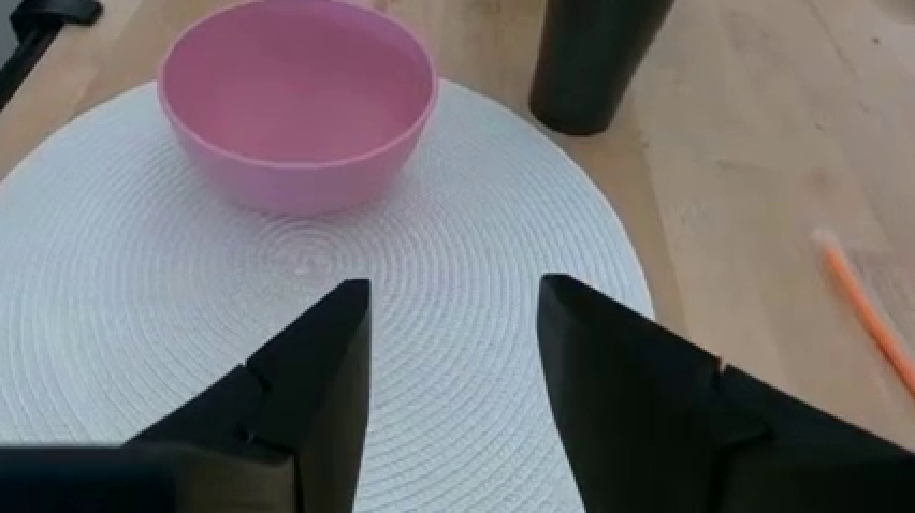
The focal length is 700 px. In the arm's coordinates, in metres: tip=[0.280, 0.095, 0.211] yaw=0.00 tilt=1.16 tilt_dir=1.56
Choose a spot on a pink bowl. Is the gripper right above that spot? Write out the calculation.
Pink bowl: pixel (299, 84)
Where the gripper would land: below the image
Gap right in the image ≈ -0.059 m
Gap up in the image ≈ 0.291 m
Image right, in the arm's axes = (cos(yaw), sin(yaw)) = (cos(0.00), sin(0.00)) = (1.000, 0.000)
Image up, in the arm's axes = (-sin(yaw), cos(yaw)) = (0.000, 1.000)
Move = gap right · image right + gap up · image up = -0.059 · (1.000, 0.000) + 0.291 · (0.000, 1.000) = (-0.059, 0.291) m
Goal = tip + move = (0.280, 0.095) + (-0.059, 0.291) = (0.221, 0.386) m
Length of the move = √((-0.059)² + 0.291²) = 0.297 m
Lined up (within 0.02 m)? 0.297 ≥ 0.02, so no
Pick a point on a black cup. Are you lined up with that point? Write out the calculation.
Black cup: pixel (585, 7)
Where the gripper would land: below the image
Gap right in the image ≈ 0.109 m
Gap up in the image ≈ 0.296 m
Image right, in the arm's axes = (cos(yaw), sin(yaw)) = (cos(0.00), sin(0.00)) = (1.000, 0.000)
Image up, in the arm's axes = (-sin(yaw), cos(yaw)) = (0.000, 1.000)
Move = gap right · image right + gap up · image up = 0.109 · (1.000, 0.000) + 0.296 · (0.000, 1.000) = (0.109, 0.296) m
Goal = tip + move = (0.280, 0.095) + (0.109, 0.296) = (0.389, 0.391) m
Length of the move = √(0.109² + 0.296²) = 0.315 m
Lined up (within 0.02 m)? 0.315 ≥ 0.02, so no
